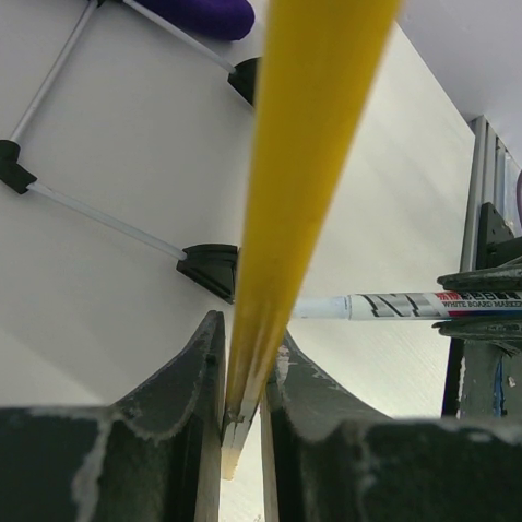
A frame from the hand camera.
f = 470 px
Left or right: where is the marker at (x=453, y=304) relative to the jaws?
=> Right.
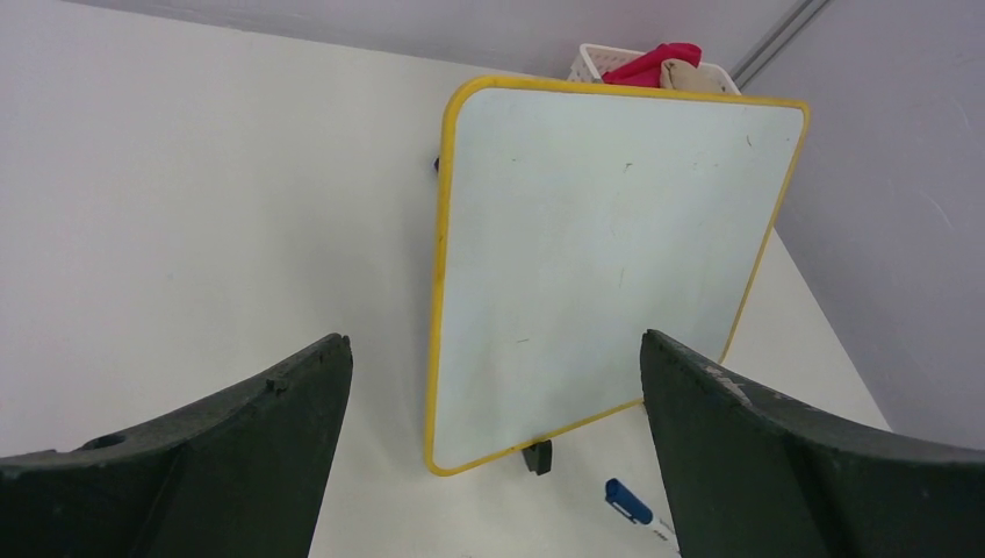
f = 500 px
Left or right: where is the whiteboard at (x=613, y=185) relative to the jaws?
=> Right.
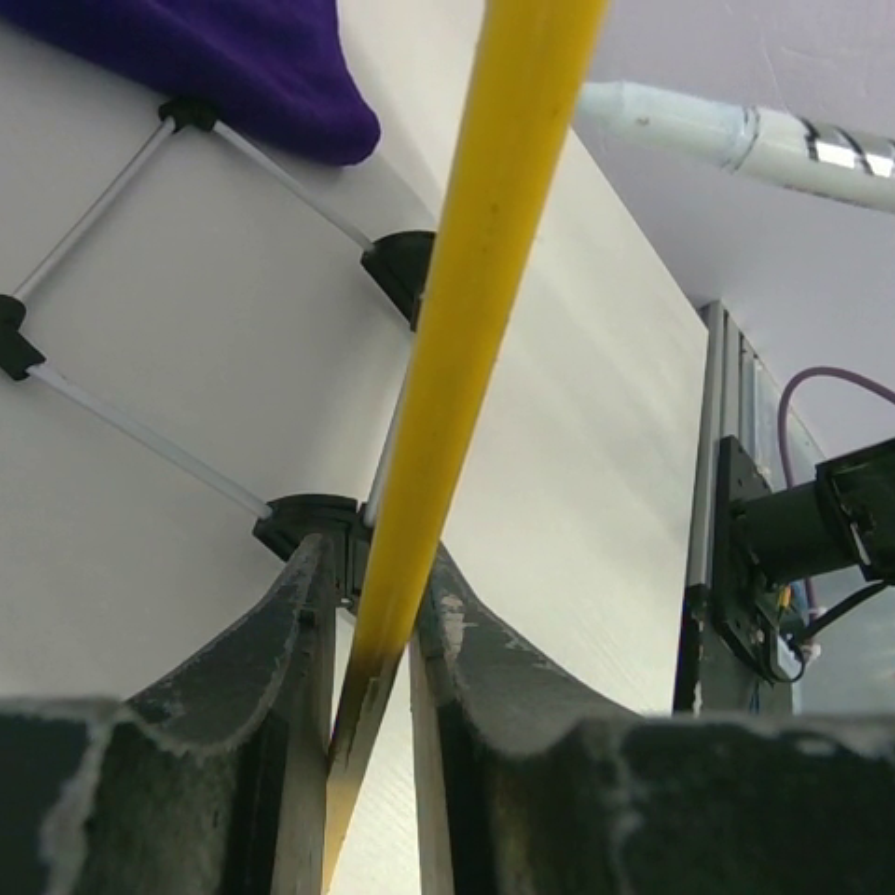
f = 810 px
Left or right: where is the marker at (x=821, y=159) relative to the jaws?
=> Right.
